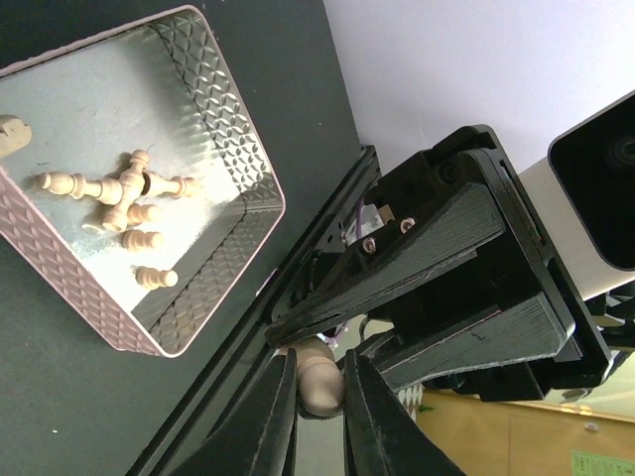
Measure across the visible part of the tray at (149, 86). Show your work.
Physical span ~ 18.3 cm
Edge pixels: (13, 245), (258, 139)
Span in the image = sqrt((258 - 13)**2 + (245 - 139)**2) = 267 px
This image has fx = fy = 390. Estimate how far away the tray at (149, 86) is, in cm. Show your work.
Distance = focal length * physical span / span in the image = 390 * 18.3 / 267 = 26.7 cm
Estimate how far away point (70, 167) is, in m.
0.229
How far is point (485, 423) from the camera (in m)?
1.391
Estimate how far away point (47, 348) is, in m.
0.218
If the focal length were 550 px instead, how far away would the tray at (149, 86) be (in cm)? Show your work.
Distance = focal length * physical span / span in the image = 550 * 18.3 / 267 = 37.7 cm
